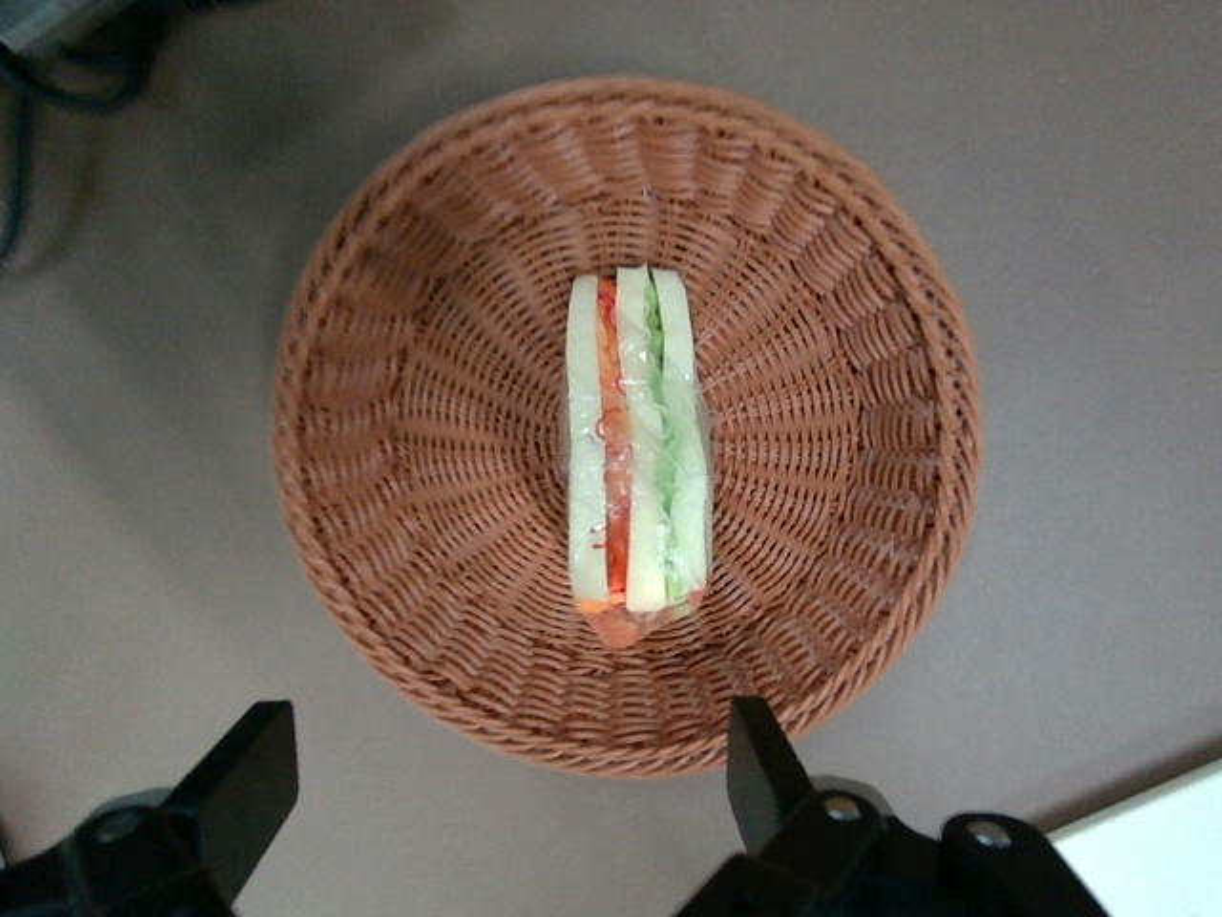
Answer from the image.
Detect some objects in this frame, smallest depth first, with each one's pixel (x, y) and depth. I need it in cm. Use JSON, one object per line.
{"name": "wrapped sandwich", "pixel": [640, 505], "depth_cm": 25.0}
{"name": "brown wicker basket", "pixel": [419, 379], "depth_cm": 34.7}

